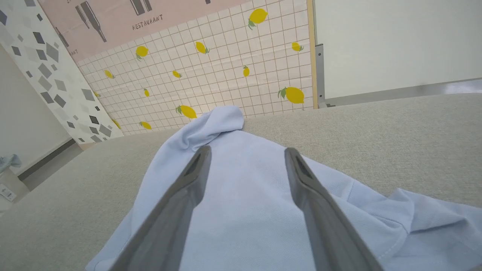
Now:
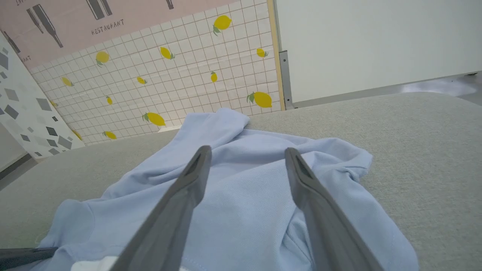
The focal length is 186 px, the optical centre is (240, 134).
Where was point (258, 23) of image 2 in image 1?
[295, 15]
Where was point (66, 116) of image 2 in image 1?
[107, 106]
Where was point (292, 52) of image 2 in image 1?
[329, 46]
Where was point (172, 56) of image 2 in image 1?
[207, 51]
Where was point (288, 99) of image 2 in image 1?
[321, 95]
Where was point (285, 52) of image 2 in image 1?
[321, 45]
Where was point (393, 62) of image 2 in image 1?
[441, 58]
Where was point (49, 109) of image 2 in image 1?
[93, 99]
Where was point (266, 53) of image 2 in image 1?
[301, 47]
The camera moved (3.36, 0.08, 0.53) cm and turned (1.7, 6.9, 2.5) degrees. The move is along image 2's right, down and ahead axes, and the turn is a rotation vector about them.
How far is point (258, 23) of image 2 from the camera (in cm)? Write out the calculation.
Same point in image 1: (295, 15)
Lens distortion: small
Without the rotation = (295, 15) rotated by (-1.7, -6.9, -2.5) degrees = (266, 24)
Parallax in x = 266 - 258 = 8 px, too small to triangulate
Depth ~ 73.7 cm
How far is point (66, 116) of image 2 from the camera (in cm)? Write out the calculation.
Same point in image 1: (107, 106)
Lens distortion: too large to triangulate
Depth ~ 105.5 cm
